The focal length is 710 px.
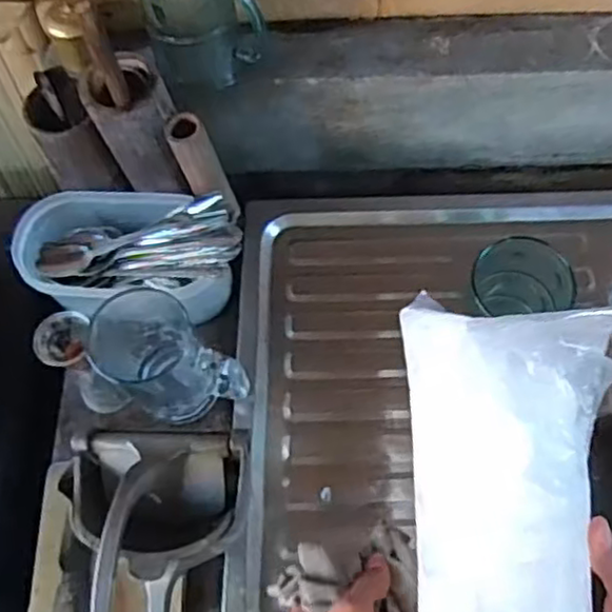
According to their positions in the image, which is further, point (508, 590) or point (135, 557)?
point (135, 557)

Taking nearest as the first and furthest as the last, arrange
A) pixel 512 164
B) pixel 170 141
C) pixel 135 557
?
pixel 135 557 < pixel 170 141 < pixel 512 164

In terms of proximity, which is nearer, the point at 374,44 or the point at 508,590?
the point at 508,590

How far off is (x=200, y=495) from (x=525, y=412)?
256mm

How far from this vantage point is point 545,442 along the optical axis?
1.118ft

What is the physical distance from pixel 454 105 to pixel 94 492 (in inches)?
16.61

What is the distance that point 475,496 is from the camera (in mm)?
350

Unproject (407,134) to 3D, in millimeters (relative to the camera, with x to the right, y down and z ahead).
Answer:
(95, -159, 652)

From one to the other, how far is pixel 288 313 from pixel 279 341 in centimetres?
2.9

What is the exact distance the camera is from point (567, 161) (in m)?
0.679

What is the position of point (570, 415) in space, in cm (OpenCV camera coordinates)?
(13.5, 5.6, 34.9)

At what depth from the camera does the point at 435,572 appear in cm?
36.0

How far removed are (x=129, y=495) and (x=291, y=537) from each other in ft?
0.585

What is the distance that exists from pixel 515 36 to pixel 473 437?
1.316ft

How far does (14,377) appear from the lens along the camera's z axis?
630mm

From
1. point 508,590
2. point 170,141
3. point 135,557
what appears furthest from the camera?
point 170,141

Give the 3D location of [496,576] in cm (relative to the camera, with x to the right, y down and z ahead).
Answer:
(9.3, 13.2, 33.6)

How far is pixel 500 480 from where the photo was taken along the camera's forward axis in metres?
0.342

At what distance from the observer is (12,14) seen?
0.630 metres

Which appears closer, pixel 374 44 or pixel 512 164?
pixel 374 44

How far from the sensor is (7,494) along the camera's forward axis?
0.609 metres

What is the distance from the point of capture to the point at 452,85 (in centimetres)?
59.0

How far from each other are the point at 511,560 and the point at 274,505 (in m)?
0.269
